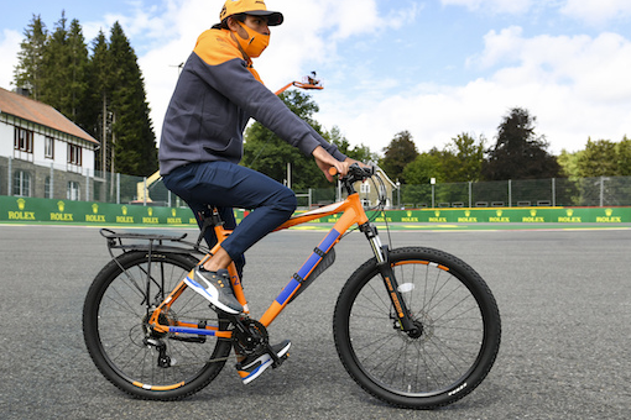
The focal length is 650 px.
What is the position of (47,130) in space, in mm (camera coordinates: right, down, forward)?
(-20915, -6226, 50438)

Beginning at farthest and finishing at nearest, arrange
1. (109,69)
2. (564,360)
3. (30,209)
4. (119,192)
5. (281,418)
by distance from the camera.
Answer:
(109,69) > (119,192) > (30,209) > (564,360) > (281,418)

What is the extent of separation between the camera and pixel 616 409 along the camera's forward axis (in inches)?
127

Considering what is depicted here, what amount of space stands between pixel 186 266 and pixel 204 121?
762 mm

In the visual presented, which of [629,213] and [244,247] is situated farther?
[629,213]

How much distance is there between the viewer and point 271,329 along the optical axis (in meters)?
5.08

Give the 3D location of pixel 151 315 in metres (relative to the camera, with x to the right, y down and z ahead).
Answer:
(-0.89, 0.57, 3.47)

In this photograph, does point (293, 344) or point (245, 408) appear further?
point (293, 344)

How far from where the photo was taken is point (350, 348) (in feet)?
11.0

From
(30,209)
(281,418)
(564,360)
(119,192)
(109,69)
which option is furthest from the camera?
(109,69)

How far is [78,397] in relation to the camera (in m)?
3.29

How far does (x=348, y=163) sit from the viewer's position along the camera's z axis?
129 inches

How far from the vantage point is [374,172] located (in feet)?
11.2

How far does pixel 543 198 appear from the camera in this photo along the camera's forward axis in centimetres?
4522

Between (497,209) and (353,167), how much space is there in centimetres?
4365

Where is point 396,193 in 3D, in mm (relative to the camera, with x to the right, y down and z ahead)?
(504, -103, 4122)

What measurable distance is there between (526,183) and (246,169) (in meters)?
45.9

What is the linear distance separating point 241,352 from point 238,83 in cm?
137

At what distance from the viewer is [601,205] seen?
43.2m

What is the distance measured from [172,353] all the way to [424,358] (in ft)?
4.38

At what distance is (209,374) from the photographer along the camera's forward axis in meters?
3.37

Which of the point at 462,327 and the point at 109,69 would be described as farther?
the point at 109,69

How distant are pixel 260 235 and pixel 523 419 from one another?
5.02ft
